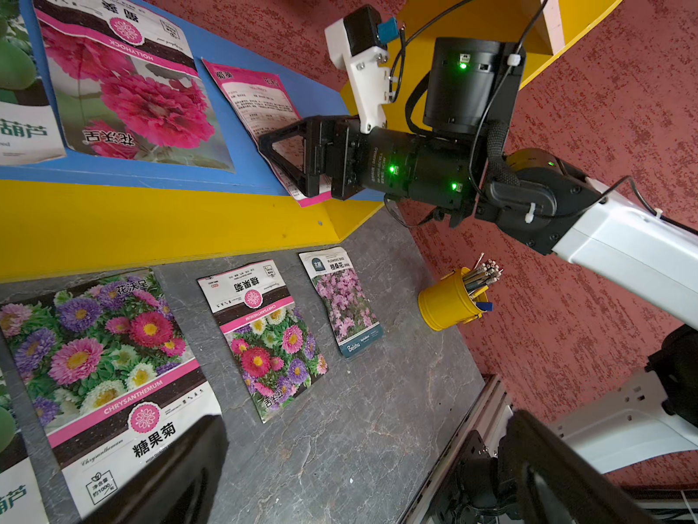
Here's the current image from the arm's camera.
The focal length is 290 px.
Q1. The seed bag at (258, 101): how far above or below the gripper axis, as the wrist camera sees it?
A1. Aligning the fingers with the seed bag at (258, 101), as seen in the wrist camera, takes a vertical move of 8.8 cm up.

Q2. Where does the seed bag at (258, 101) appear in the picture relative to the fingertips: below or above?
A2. The seed bag at (258, 101) appears above the fingertips in the picture.

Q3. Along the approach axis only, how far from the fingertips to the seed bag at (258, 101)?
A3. Looking down the gripper's axis, the fingertips are behind the seed bag at (258, 101) by 31.0 cm.

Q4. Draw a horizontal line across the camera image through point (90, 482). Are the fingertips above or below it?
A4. In the camera image, the fingertips are above point (90, 482).

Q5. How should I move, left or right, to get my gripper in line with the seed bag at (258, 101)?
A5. The seed bag at (258, 101) is positioned to the gripper's left.

